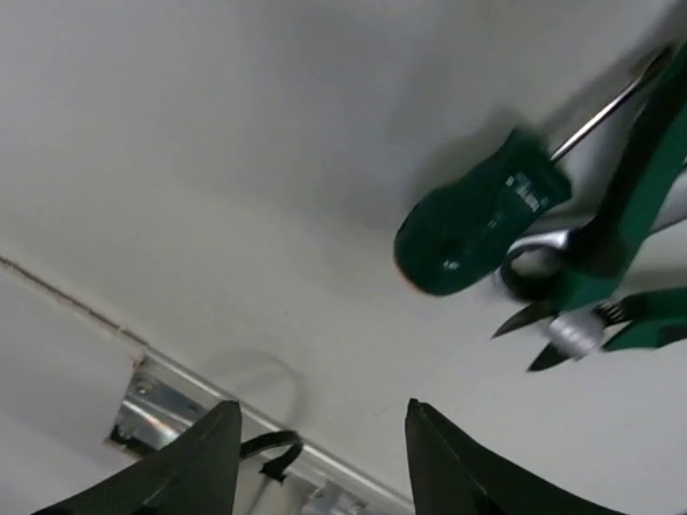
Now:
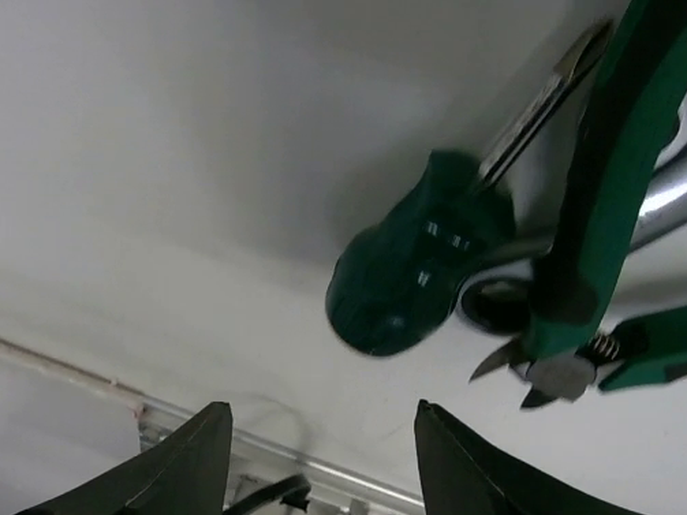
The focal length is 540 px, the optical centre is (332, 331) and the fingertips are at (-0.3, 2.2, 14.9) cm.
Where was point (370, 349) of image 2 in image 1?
[428, 285]
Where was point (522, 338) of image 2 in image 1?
[543, 301]
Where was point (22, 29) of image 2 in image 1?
out of view
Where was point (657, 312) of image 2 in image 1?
[656, 290]
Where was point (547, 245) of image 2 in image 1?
[586, 219]
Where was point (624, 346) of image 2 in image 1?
[630, 311]
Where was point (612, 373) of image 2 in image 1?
[616, 334]
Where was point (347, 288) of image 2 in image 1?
[422, 228]
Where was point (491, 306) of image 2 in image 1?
[518, 279]
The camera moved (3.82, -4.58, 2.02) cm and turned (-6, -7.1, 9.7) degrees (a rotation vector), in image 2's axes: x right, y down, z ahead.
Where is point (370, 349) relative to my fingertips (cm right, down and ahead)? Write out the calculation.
Same point in image 1: (428, 285)
Lens distortion: small
With the camera's turn undone = (428, 285) rotated by (6, 7.1, -9.7) degrees = (486, 203)
Shift in y = 203 − 349 = -146 px
Pixels from centre = 203 − 331 = -128 px
Depth = (focal length × move down − pixels from centre × move ahead) ÷ shift = (540 × (-4.58) − (-128) × 2.02) ÷ (-146) = (-2473.2 − (-258.56)) ÷ (-146) = -2214.64 ÷ (-146) = 15.2 cm
Right of the camera = (x − centre x) × depth ÷ focal length = (370 − 332) × 15.2 ÷ 540 = 1.1 cm
Down from the camera = (y − centre y) × depth ÷ focal length = (349 − 331) × 15.2 ÷ 540 = 0.5 cm
Offset = (right, down, depth) − fingertips = (1.1, 0.5, 15.2) − (-0.3, 2.2, 14.9) = (1.4, -1.7, 0.3) cm
Between the fingers? maybe
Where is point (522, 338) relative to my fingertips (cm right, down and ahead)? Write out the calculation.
Same point in image 1: (543, 301)
Lens distortion: small
With the camera's turn undone = (543, 301) rotated by (6, 7.1, -9.7) degrees = (614, 197)
Shift in y = 197 − 338 = -141 px
Pixels from centre = 197 − 331 = -134 px
Depth = (focal length × move down − pixels from centre × move ahead) ÷ shift = (540 × (-4.58) − (-134) × 2.02) ÷ (-141) = (-2473.2 − (-270.68)) ÷ (-141) = -2202.52 ÷ (-141) = 15.6 cm
Right of the camera = (x − centre x) × depth ÷ focal length = (522 − 332) × 15.6 ÷ 540 = 5.5 cm
Down from the camera = (y − centre y) × depth ÷ focal length = (338 − 331) × 15.6 ÷ 540 = 0.2 cm
Offset = (right, down, depth) − fingertips = (5.5, 0.2, 15.6) − (-0.3, 2.2, 14.9) = (5.8, -2.0, 0.7) cm
Between the fingers? no
